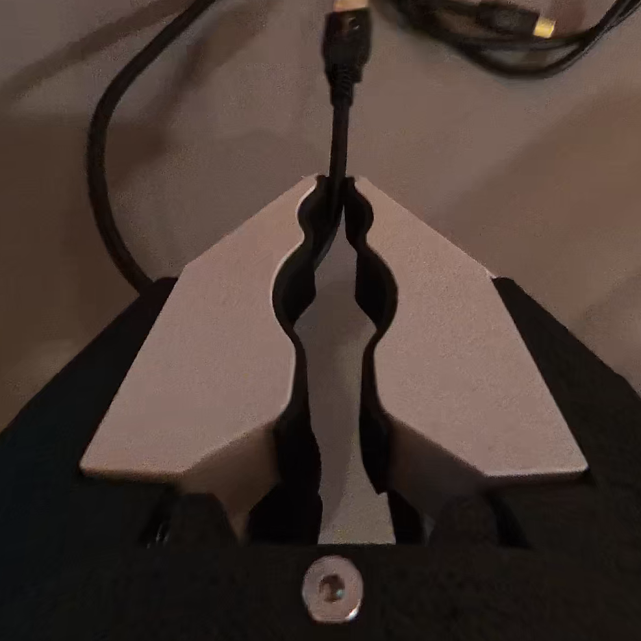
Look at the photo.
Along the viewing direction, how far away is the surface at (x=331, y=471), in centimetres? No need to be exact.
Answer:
About 19 centimetres from the camera.
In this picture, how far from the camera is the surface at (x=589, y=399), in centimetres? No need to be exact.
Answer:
I'd say 8 centimetres.
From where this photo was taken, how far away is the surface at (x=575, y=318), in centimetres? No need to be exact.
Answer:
It's 20 centimetres away.
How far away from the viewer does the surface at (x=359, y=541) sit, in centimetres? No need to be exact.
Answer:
Depth: 19 centimetres.
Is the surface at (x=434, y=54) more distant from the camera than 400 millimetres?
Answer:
no
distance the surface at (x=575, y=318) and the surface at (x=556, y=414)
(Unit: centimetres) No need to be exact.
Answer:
Straight line: 15 centimetres.
